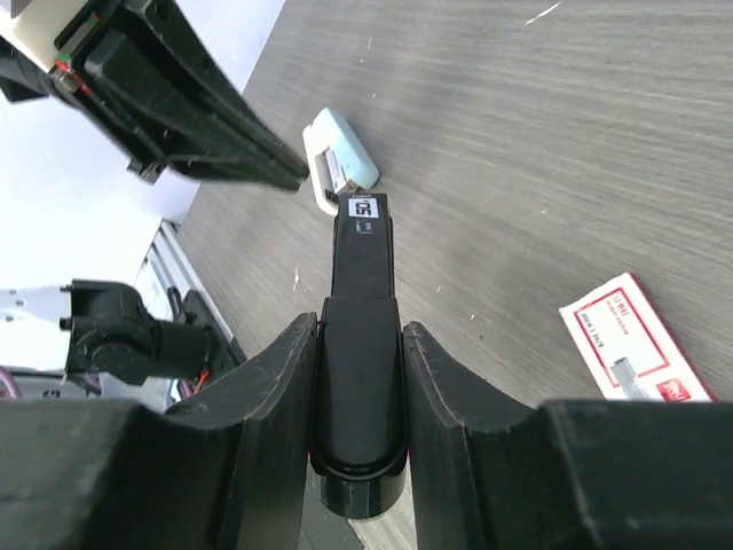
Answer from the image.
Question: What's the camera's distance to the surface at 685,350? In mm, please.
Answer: 205

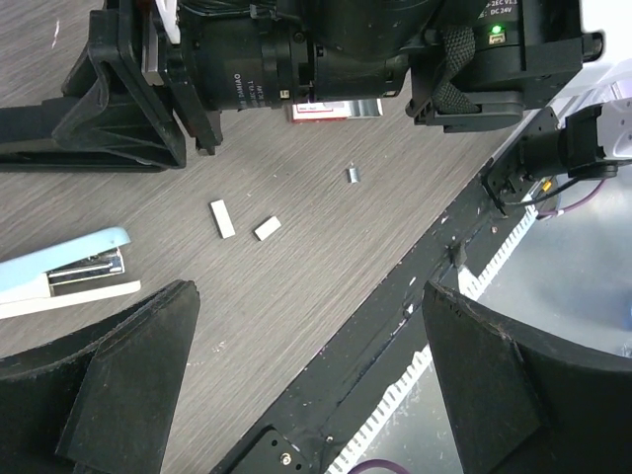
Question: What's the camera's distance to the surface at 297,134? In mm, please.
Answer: 408

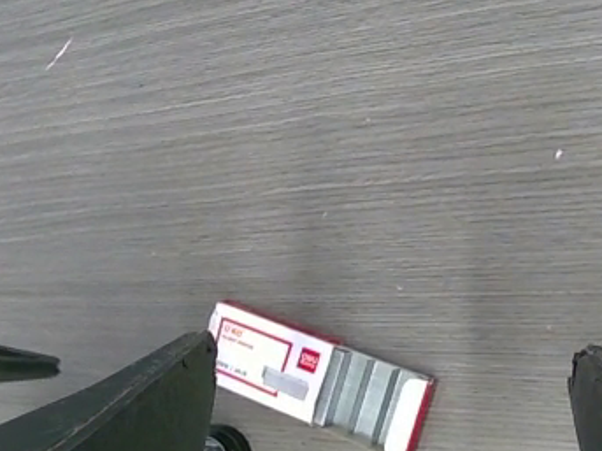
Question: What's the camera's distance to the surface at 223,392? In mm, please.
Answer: 351

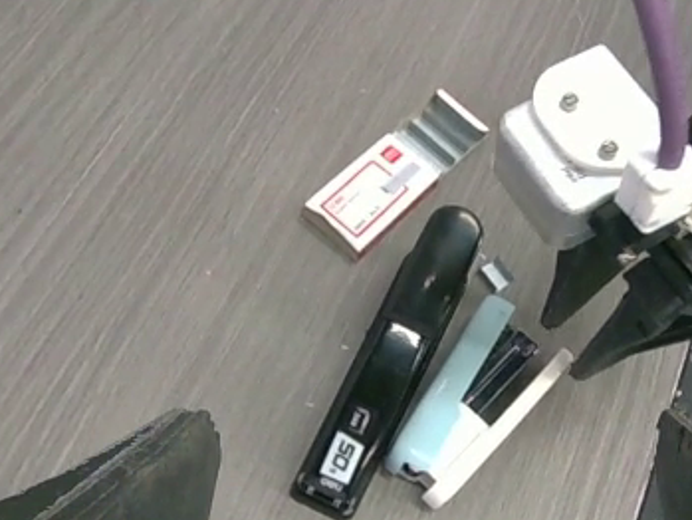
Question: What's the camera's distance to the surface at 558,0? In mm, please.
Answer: 522

